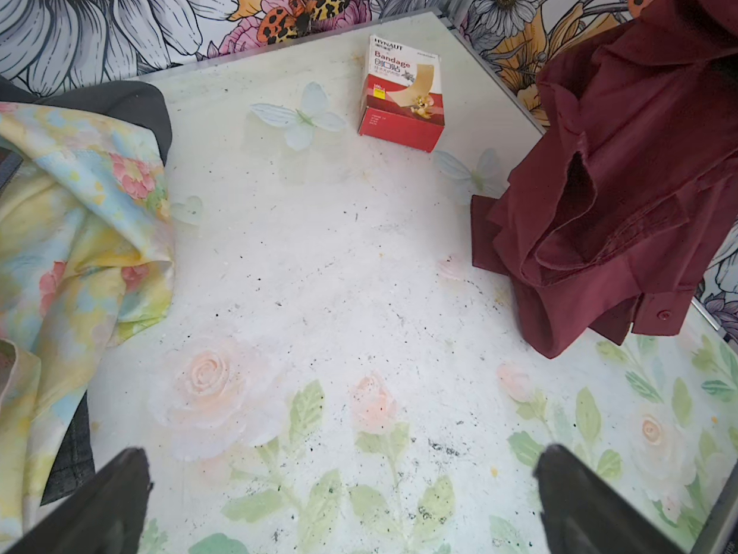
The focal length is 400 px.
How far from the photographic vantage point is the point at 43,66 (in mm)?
391

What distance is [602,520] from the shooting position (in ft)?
0.269

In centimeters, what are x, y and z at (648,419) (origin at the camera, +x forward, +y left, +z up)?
(47.6, -30.7, -14.4)

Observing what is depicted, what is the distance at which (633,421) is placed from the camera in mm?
469

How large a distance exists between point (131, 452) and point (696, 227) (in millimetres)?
412

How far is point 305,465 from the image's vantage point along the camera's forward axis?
0.349m

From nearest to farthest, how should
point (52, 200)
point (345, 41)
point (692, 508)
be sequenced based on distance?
1. point (52, 200)
2. point (692, 508)
3. point (345, 41)

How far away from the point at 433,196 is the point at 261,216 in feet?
0.708

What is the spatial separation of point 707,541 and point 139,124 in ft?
2.205

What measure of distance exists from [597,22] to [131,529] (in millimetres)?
733

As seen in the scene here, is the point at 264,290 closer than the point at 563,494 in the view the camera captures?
No

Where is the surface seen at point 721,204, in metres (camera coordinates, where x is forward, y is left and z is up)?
(0.331, -0.279, 0.055)

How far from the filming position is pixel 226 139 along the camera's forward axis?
17.59 inches

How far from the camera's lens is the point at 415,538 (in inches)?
14.00

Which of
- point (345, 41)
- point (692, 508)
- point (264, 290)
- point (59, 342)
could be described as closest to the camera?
point (59, 342)

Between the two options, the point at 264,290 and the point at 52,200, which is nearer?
the point at 52,200

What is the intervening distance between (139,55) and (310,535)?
50.6cm

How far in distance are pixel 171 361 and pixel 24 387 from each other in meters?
0.119

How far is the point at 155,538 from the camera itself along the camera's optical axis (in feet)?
0.982

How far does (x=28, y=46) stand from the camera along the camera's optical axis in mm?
367

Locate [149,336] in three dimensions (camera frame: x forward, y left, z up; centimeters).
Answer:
(34.6, 19.4, -4.8)

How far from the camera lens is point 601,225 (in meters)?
0.365

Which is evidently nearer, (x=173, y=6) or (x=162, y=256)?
(x=162, y=256)
